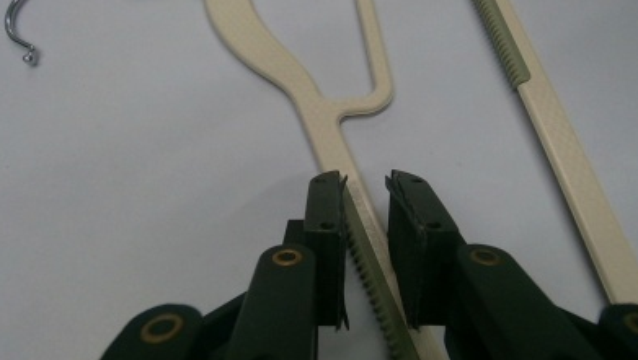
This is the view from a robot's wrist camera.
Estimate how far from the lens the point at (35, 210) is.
16.9 cm

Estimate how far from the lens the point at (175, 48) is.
18.1 cm

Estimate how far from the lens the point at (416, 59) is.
16.6 cm

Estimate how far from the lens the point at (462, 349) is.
6.9 cm

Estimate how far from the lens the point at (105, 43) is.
19.4 cm

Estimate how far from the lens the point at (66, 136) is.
17.9 cm

